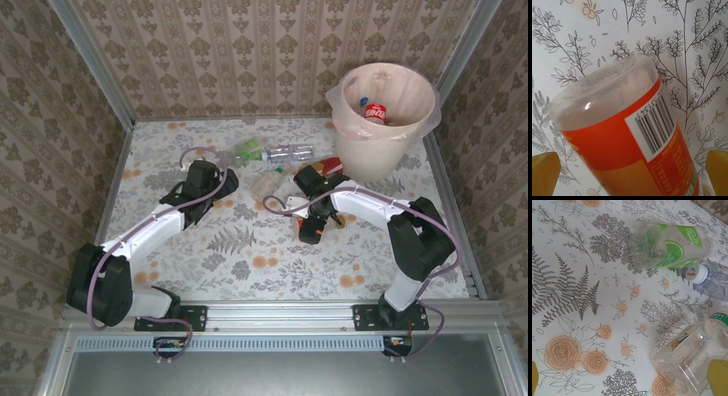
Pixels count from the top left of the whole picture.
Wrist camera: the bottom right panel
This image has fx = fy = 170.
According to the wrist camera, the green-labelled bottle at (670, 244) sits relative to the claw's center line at 0.046 meters up.
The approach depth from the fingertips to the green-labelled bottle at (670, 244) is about 0.178 meters.
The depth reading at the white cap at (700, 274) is 0.268 meters.
